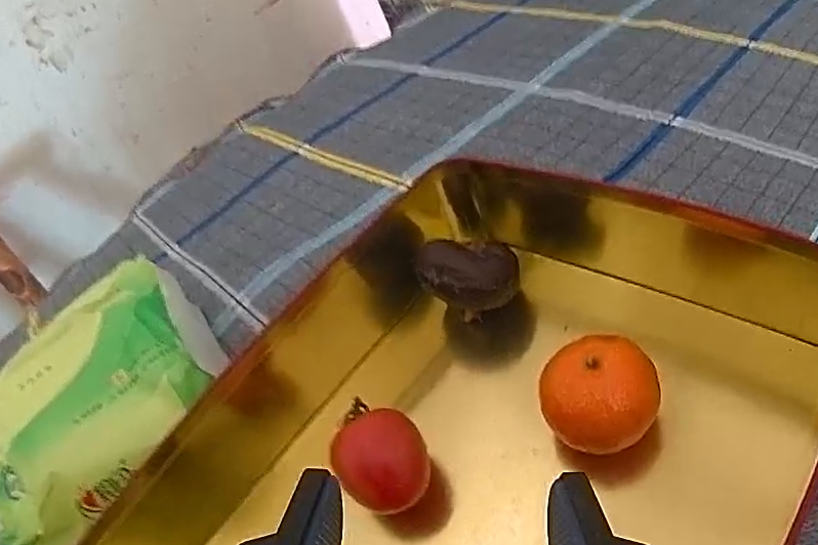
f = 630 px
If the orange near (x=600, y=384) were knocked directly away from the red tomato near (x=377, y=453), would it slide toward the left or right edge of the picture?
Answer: right
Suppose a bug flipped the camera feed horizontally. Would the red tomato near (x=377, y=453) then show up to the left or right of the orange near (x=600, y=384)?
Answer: right
